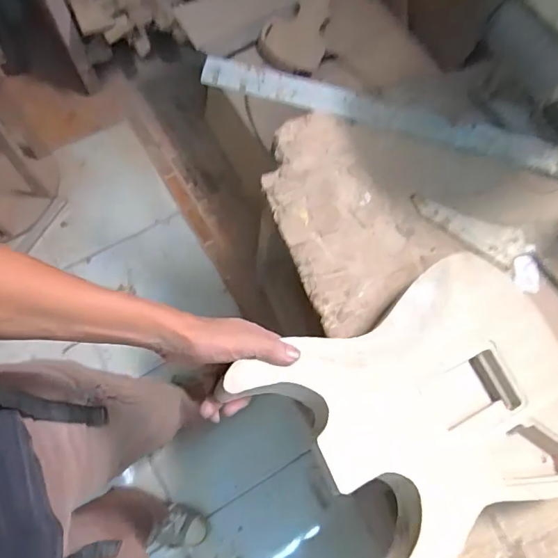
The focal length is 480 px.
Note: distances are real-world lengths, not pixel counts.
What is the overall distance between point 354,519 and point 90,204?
1.195m

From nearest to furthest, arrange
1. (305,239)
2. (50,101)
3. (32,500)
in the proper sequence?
(32,500) → (305,239) → (50,101)

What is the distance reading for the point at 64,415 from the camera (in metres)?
0.553

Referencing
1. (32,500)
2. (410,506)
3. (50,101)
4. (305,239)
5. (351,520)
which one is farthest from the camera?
(50,101)

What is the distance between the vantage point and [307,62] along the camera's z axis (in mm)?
1318

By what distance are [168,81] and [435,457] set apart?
5.016ft

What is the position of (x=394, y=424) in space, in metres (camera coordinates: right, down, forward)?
(0.122, 0.153, 0.503)

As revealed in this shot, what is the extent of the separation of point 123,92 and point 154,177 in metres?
0.297

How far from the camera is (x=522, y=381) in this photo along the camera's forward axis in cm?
58.7

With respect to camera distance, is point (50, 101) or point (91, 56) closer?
point (91, 56)

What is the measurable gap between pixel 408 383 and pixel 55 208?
1.270m

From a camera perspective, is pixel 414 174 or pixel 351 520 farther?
pixel 351 520

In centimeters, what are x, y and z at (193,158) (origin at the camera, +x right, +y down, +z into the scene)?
(-30.2, -42.6, 169.7)

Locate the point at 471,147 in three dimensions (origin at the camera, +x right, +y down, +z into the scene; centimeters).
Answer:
(30.7, -21.0, 76.3)

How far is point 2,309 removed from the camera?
388 mm

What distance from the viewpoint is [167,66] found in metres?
1.623

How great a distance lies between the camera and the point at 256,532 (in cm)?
119.6

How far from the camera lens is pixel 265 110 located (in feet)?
4.542

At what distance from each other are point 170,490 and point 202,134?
115.1 centimetres

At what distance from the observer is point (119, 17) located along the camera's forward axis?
4.159 ft

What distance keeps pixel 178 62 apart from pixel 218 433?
3.944 ft

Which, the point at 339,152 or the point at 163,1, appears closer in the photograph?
the point at 339,152

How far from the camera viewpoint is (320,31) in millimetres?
1328
